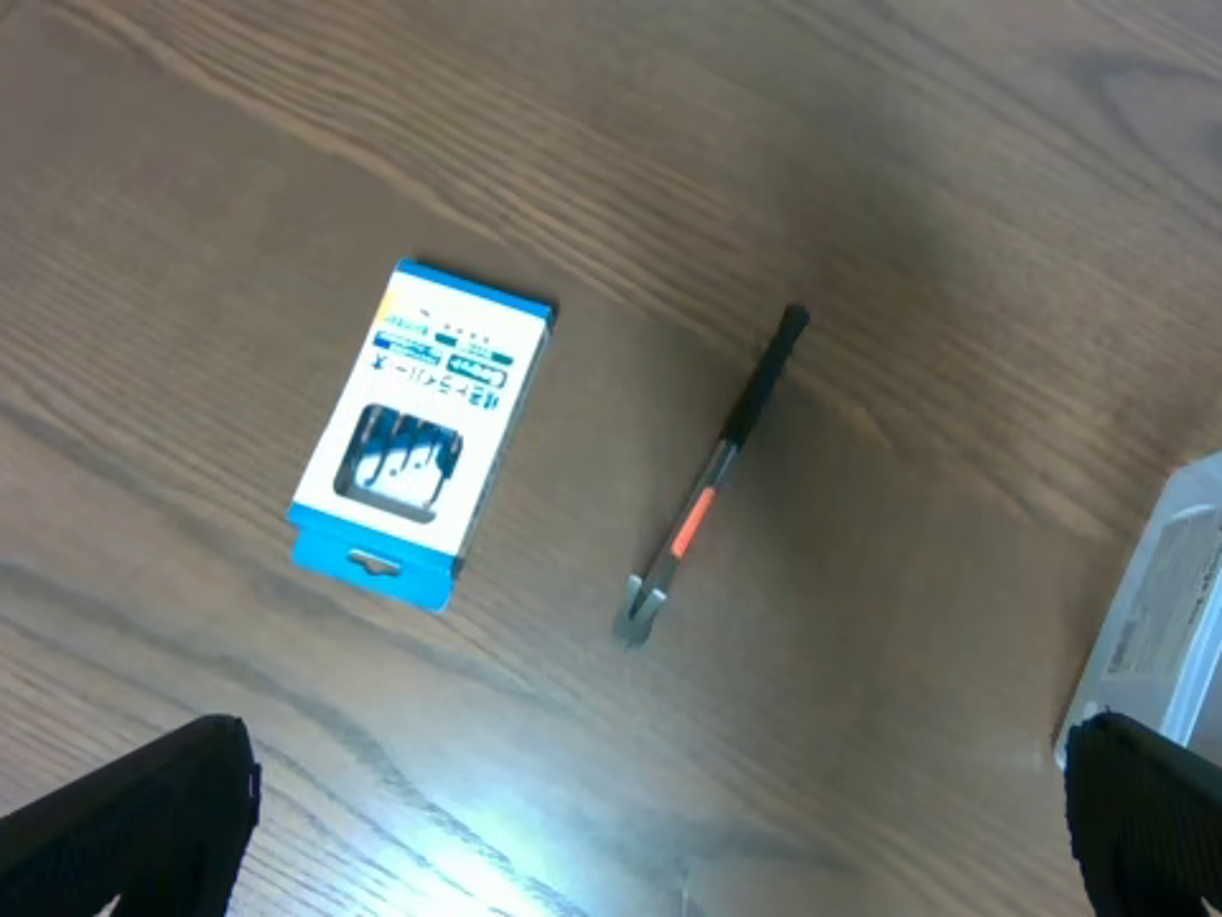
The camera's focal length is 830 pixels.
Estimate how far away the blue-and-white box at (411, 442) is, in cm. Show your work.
Real size ≈ 15.1 cm
Opposite edges: (357, 584), (474, 283)
Size in the image = √((474 − 357)² + (584 − 283)²) = 323 px
Distance = focal length × real size / size in the image = 830 × 15.1 / 323 = 38.8 cm
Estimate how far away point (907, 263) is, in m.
0.43
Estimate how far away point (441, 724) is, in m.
0.37
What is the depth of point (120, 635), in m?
0.37
